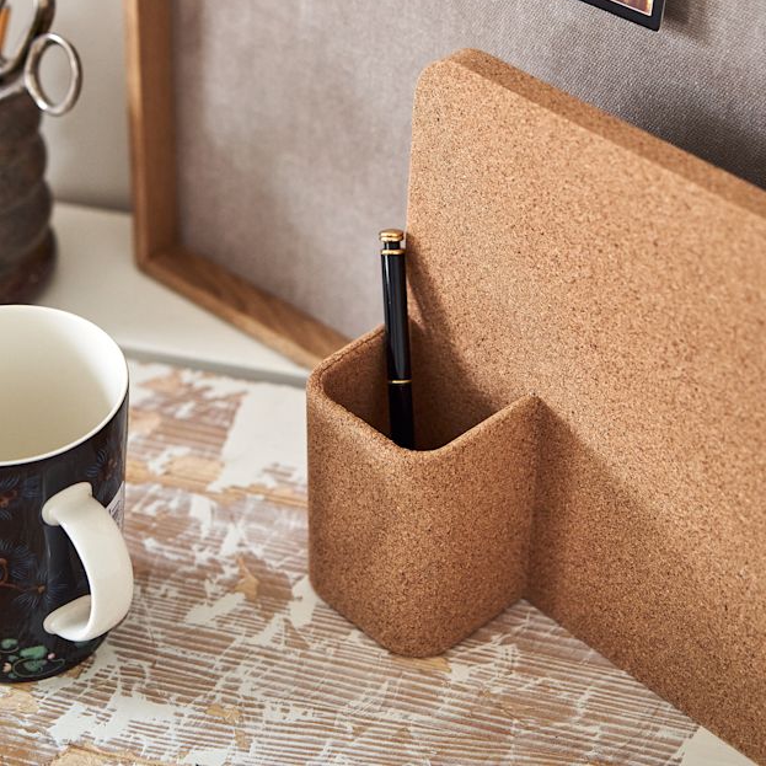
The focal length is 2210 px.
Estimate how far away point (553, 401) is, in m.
0.794
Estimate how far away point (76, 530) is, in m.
0.757
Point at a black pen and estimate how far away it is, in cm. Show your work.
Location: (397, 337)
Opposite edges: (392, 231), (402, 446)
Size in the image = sqrt((402 - 392)^2 + (446 - 231)^2) = 215 px
Actual size ≈ 8.0 cm
Distance from the camera = focal length * actual size / size in the image = 2210 * 8.0 / 215 = 82.2 cm
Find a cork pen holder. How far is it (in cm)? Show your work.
Location: (414, 504)
Opposite edges: (369, 335), (454, 643)
Size in the image = sqrt((454 - 369)^2 + (643 - 335)^2) = 320 px
Actual size ≈ 11.6 cm
Distance from the camera = focal length * actual size / size in the image = 2210 * 11.6 / 320 = 80.1 cm
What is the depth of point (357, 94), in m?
0.918
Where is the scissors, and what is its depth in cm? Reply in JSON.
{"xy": [21, 59], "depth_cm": 95.3}
